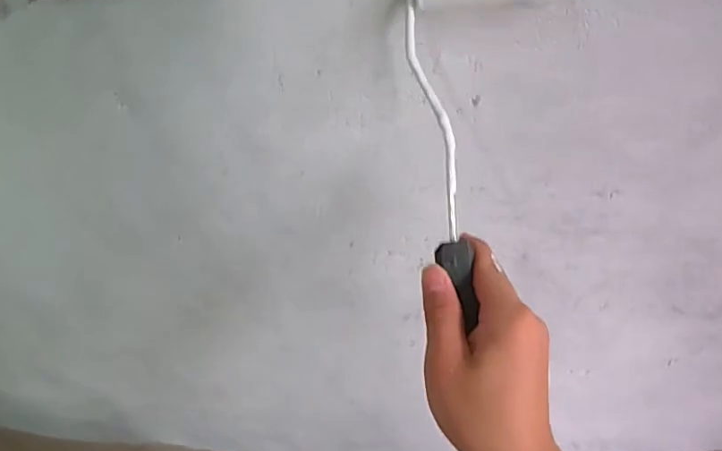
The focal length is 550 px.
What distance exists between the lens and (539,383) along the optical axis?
0.286 metres

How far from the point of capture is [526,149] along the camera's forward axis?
0.431 m

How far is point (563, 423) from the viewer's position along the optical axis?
0.786 metres

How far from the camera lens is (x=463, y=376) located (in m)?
0.278

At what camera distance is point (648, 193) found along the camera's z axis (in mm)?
441

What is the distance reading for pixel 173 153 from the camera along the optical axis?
0.491m

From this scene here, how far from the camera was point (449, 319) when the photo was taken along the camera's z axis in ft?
0.993

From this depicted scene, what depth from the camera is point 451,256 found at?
322 mm

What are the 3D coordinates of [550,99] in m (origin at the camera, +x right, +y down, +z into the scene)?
(0.137, -0.099, 0.391)

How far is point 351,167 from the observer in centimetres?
48.5
